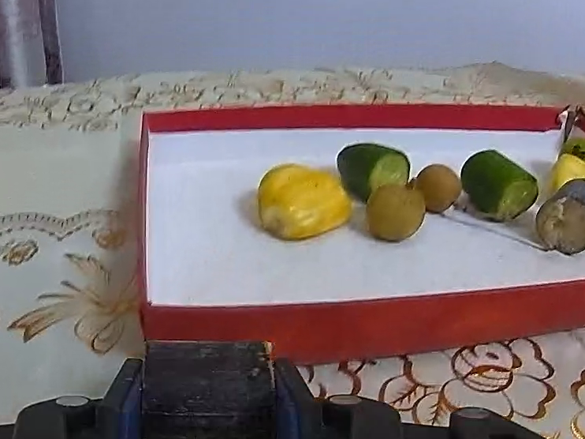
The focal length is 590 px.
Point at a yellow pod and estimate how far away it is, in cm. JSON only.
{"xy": [302, 203], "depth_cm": 28.2}
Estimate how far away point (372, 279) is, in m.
0.264
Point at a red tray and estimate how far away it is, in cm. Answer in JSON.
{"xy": [188, 153], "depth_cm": 35.8}
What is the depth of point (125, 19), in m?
1.146
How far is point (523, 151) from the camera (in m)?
0.373
